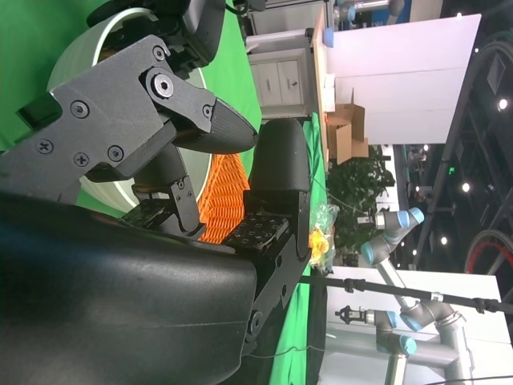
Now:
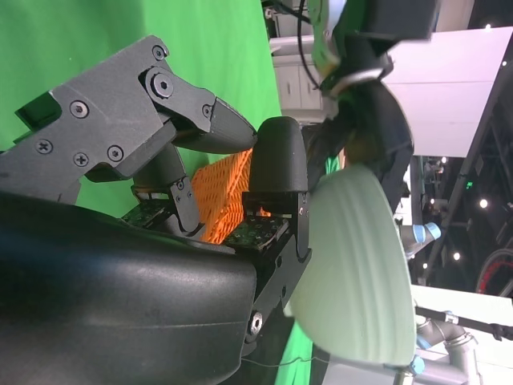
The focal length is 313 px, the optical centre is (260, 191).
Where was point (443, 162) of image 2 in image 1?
[425, 150]
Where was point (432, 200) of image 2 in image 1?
[417, 188]
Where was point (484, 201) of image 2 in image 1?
[466, 185]
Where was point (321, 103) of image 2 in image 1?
[302, 98]
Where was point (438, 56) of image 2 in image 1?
[412, 45]
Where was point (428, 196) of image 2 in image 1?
[413, 184]
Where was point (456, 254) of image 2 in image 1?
[443, 239]
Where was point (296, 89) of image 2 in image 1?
[275, 85]
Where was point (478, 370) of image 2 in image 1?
[467, 347]
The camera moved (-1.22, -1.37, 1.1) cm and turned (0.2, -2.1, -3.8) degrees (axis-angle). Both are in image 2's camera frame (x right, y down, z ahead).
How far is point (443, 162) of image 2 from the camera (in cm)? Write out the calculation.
Same point in image 1: (425, 150)
Lens distortion: small
Corrected for the turn = (425, 150) rotated by (-0.2, 2.1, 3.8) degrees = (442, 162)
Shift in x = 442 - 443 = -1 px, too small to triangulate
Depth by eye: about 487.6 cm
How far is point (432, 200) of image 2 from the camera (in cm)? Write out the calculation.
Same point in image 1: (417, 188)
Lens distortion: small
Corrected for the turn = (417, 188) rotated by (-0.2, 2.1, 3.8) degrees = (431, 200)
Shift in x = 431 - 432 = -1 px, too small to triangulate
Depth by eye: about 512.3 cm
